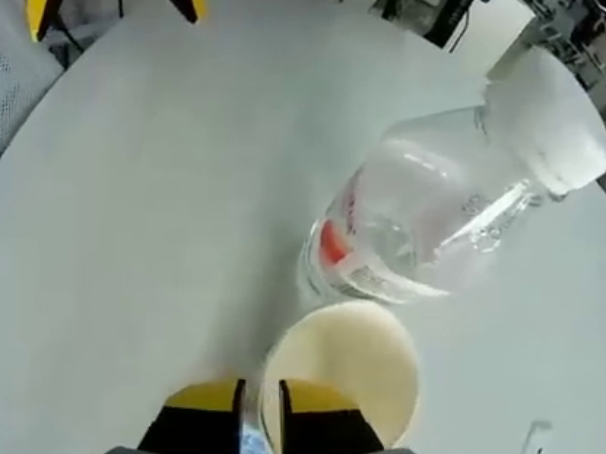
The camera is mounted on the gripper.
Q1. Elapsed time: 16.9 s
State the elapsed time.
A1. 16.9 s

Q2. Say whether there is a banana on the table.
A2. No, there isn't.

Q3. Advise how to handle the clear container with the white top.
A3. Grip it gently around its body.

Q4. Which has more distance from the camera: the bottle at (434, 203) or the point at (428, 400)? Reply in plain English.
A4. Farther: the point at (428, 400)

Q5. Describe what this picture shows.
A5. A gripper with black and yellow fingers reaches toward a pale cup beside a clear bottle with a white top on a light-coloured table.

